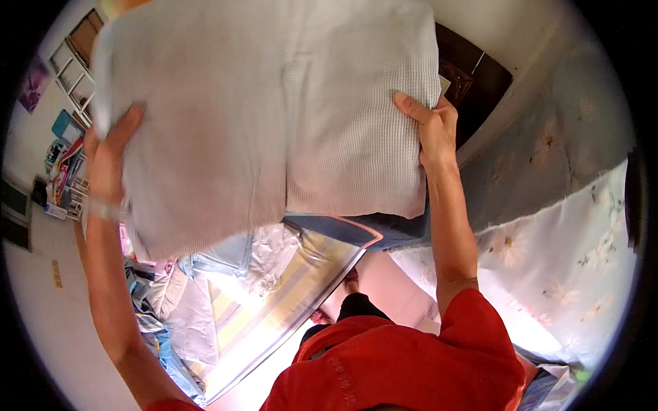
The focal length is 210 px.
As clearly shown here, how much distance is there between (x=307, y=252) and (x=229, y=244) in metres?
0.30

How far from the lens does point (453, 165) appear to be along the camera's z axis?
218 mm

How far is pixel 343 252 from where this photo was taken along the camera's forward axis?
32.60 inches

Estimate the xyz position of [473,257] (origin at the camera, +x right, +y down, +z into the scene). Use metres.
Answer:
(0.233, 0.087, 0.252)

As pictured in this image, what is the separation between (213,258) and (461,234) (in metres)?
0.77

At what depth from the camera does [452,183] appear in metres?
0.22

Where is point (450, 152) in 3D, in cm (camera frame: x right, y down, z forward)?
(15.4, -5.8, 21.3)

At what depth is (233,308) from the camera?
73.8 cm

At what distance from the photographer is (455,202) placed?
0.23 m

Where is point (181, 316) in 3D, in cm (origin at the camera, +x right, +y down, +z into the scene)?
(-62.1, 51.2, 67.2)

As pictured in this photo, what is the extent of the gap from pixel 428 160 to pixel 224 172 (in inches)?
10.54

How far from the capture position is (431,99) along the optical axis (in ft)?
0.70

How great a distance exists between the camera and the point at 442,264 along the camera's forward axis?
0.28 metres

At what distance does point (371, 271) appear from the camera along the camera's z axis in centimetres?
123.0

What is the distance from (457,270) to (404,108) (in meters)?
0.25

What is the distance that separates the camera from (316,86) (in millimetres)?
301

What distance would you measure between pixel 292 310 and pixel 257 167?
2.094 feet
